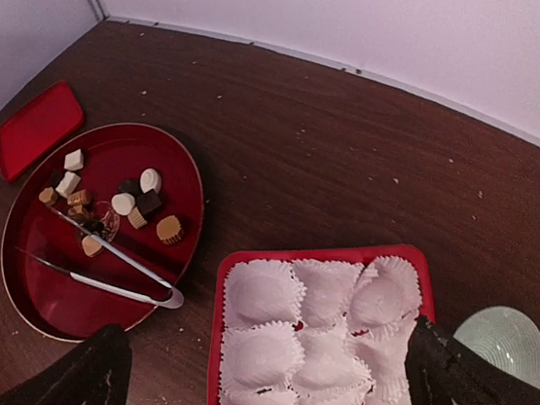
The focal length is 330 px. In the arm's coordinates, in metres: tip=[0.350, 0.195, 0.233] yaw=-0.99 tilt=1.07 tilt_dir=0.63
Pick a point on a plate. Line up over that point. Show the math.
Plate: pixel (59, 307)
Spot straight below the gripper: (290, 371)
Offset right in the image: about -0.268 m
Offset up in the image: about 0.053 m
Image right, in the arm's axes = (cos(yaw), sin(yaw)) = (cos(-0.99), sin(-0.99)) = (0.549, -0.836)
Image up, in the arm's axes = (-sin(yaw), cos(yaw)) = (0.836, 0.549)
Move = offset right * image right + offset up * image up = -0.268 * (0.549, -0.836) + 0.053 * (0.836, 0.549) = (-0.103, 0.253) m
Goal = tip + move = (0.350, 0.195) + (-0.103, 0.253) = (0.247, 0.448) m
Length of the move = sqrt((-0.103)^2 + 0.253^2) = 0.273 m
Lined up to begin with (within 0.02 m)? 0.273 >= 0.02, so no
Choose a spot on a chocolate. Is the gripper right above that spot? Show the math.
Chocolate: pixel (148, 202)
Spot straight below the gripper: (290, 371)
Offset right in the image: about -0.155 m
Offset up in the image: about 0.181 m
Image right, in the arm's axes = (cos(yaw), sin(yaw)) = (cos(-0.99), sin(-0.99)) = (0.549, -0.836)
Image up, in the arm's axes = (-sin(yaw), cos(yaw)) = (0.836, 0.549)
Move = offset right * image right + offset up * image up = -0.155 * (0.549, -0.836) + 0.181 * (0.836, 0.549) = (0.066, 0.229) m
Goal = tip + move = (0.350, 0.195) + (0.066, 0.229) = (0.416, 0.424) m
Length of the move = sqrt(0.066^2 + 0.229^2) = 0.238 m
Lined up (within 0.02 m)? 0.238 >= 0.02, so no
